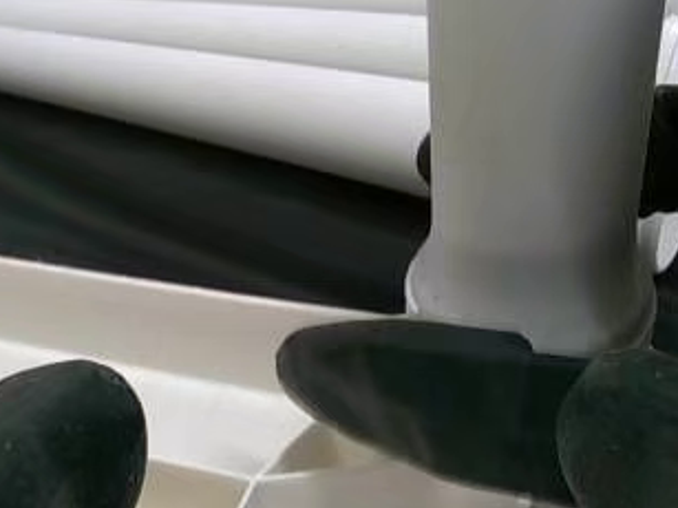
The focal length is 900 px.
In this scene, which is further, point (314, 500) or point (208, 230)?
point (208, 230)

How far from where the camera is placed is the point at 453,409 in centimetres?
13.1

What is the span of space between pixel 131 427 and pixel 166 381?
12.4 centimetres

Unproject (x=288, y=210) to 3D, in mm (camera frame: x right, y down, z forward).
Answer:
(-16, -14, 289)

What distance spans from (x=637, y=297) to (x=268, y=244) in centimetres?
14.7

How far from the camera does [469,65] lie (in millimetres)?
127

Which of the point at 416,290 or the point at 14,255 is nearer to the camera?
the point at 416,290

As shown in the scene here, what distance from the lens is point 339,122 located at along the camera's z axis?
0.289 meters

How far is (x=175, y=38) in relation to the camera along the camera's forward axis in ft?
1.190

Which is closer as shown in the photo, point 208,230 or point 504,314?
point 504,314

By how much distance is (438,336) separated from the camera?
0.434 ft

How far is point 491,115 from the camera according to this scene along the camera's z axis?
0.128 meters

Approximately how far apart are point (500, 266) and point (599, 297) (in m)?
0.016

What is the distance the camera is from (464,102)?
0.130 meters

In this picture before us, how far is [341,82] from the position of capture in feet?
0.970

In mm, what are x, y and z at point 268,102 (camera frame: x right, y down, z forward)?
(-23, -50, 307)

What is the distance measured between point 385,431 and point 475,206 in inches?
1.47

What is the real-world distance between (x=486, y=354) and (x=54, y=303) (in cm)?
13.6

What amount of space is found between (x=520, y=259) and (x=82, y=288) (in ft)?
0.399

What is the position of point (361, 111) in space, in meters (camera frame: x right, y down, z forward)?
(0.007, -0.043, 0.285)

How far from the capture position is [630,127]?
13.1 centimetres
